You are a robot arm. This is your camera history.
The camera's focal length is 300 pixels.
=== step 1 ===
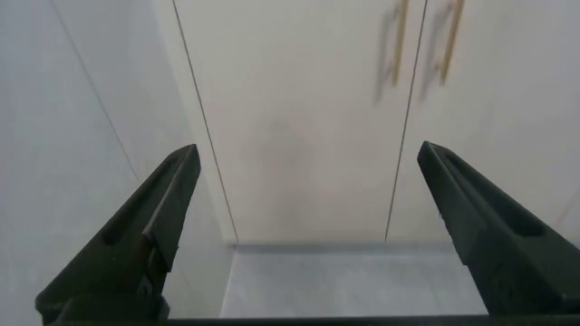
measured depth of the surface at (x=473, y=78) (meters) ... 0.509
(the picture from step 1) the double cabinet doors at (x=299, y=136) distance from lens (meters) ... 0.595
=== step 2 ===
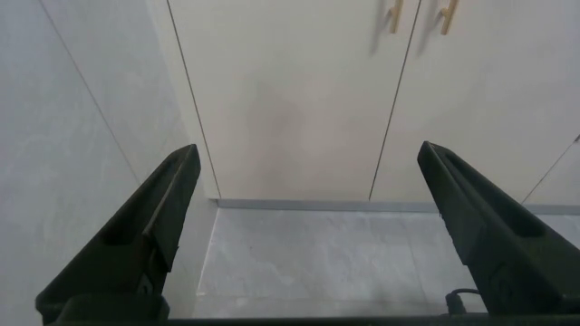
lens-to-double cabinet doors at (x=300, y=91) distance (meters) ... 0.561
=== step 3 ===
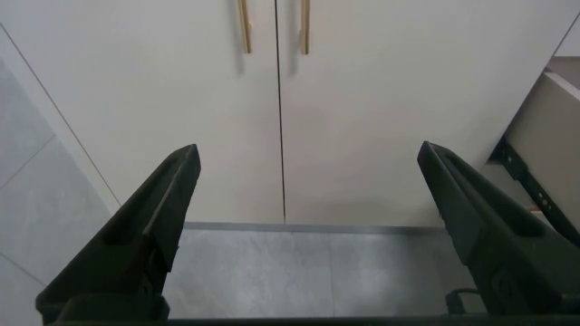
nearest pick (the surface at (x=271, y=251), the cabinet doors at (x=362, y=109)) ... cabinet doors at (x=362, y=109)
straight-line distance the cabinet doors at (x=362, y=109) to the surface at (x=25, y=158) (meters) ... 0.571
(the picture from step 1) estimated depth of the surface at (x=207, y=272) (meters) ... 0.672
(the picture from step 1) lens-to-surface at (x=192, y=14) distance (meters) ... 0.475
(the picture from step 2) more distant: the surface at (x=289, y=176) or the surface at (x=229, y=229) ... surface at (x=229, y=229)
